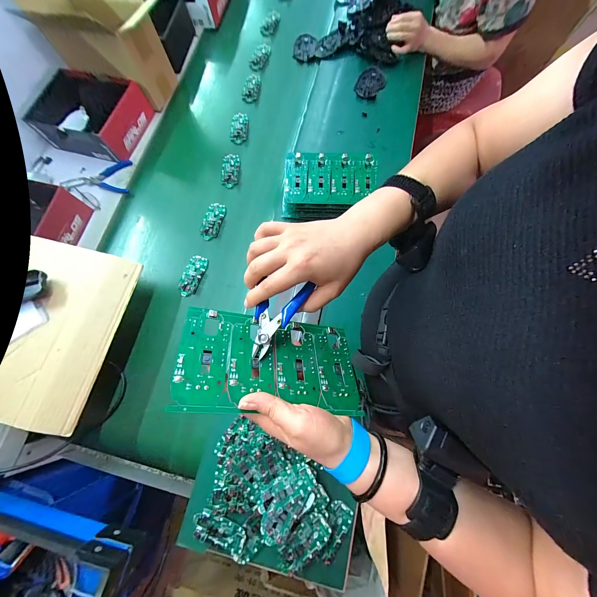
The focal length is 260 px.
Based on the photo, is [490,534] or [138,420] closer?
[490,534]

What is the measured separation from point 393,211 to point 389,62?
31.06 inches

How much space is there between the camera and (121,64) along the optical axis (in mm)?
594

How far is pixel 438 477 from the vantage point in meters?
0.24

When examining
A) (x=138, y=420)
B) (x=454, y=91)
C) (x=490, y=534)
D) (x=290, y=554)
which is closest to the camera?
(x=490, y=534)

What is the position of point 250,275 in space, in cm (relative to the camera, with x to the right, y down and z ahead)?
(-4.8, -2.3, 25.8)

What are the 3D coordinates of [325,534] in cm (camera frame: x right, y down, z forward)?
(4.6, 39.5, 43.2)

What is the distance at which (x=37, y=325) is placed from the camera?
18.92 inches

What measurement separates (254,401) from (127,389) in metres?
0.47

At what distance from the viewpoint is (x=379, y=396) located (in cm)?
42.1

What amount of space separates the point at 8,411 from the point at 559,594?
0.73 metres

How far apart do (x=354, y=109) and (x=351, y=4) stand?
1.443 ft

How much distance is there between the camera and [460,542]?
228 mm

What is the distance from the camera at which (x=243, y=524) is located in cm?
46.1

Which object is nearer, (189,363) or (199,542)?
(189,363)

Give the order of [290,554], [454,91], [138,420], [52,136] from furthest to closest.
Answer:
[454,91]
[52,136]
[138,420]
[290,554]

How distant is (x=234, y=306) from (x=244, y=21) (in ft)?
2.80

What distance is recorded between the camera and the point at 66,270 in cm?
51.1

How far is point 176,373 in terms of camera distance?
231mm

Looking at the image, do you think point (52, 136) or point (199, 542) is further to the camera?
point (52, 136)

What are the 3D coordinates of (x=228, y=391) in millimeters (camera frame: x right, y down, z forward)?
(-65, 86, 238)

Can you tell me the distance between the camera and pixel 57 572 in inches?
17.38

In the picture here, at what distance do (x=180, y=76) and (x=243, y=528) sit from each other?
1075mm
